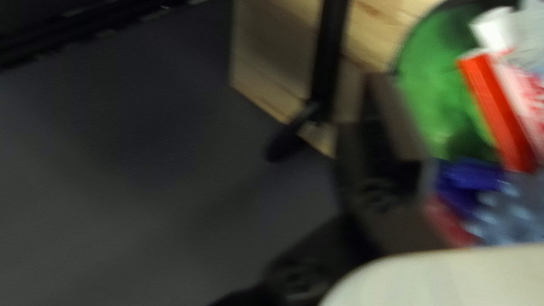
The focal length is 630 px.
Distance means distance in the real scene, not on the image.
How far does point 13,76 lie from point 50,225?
22.9 centimetres

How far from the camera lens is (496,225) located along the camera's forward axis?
0.948 ft

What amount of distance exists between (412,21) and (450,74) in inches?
7.76

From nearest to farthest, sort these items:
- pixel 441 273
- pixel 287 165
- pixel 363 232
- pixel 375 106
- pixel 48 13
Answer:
pixel 441 273 < pixel 363 232 < pixel 375 106 < pixel 287 165 < pixel 48 13

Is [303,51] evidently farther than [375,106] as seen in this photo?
Yes

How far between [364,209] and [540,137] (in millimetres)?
239

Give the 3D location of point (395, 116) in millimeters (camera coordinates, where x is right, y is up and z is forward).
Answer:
(25, 8, 130)

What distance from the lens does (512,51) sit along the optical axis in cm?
30.5

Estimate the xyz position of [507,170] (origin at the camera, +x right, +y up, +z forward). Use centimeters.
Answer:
(12.1, -0.9, 33.3)

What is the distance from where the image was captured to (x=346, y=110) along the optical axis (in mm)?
635

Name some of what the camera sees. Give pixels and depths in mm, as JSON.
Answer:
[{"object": "red-and-white wrapper", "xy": [504, 112], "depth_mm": 323}]

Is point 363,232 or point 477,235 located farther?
point 477,235

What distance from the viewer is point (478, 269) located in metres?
0.08

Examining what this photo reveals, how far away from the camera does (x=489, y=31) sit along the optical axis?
1.002 ft

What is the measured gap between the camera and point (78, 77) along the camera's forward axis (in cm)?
75.2

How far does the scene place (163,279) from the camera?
577 millimetres

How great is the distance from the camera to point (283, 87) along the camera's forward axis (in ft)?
2.29
